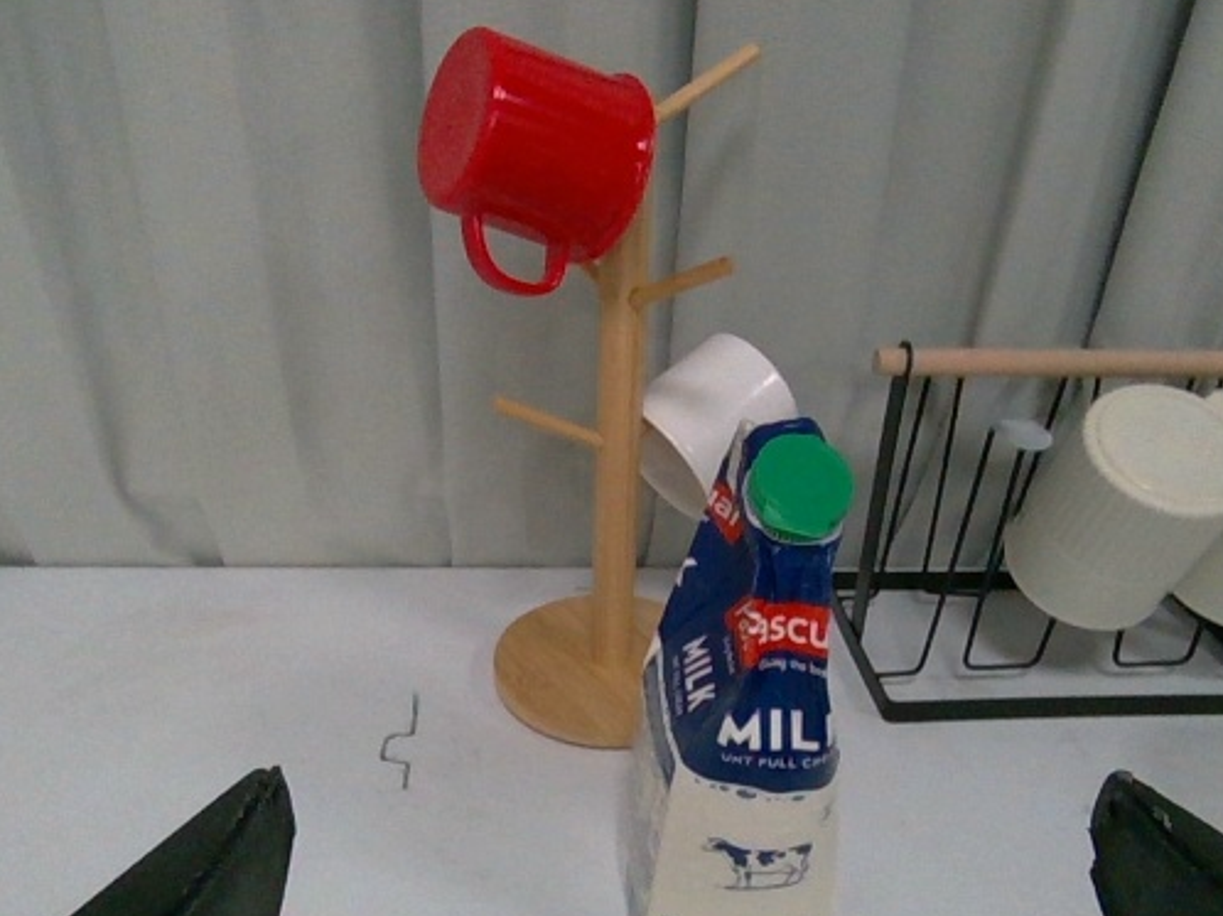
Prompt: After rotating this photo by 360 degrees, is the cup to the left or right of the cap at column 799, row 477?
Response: left

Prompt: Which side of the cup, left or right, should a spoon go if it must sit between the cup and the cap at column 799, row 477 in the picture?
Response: right

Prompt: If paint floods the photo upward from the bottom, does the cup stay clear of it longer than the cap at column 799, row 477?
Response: yes

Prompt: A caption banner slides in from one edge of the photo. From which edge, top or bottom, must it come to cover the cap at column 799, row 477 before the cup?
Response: bottom

